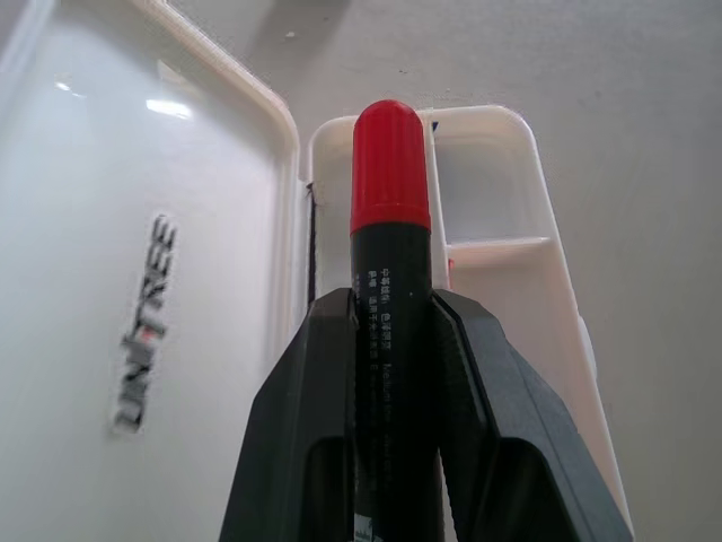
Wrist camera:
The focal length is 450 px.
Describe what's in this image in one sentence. A dark gripper holds a black marker with a red cap above an open white plastic case with compartments, on a grey surface.
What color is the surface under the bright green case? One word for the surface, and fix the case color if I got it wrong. Grey; the case is white.
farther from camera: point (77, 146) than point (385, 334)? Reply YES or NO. YES
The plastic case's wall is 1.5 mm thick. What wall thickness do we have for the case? 1.5 mm
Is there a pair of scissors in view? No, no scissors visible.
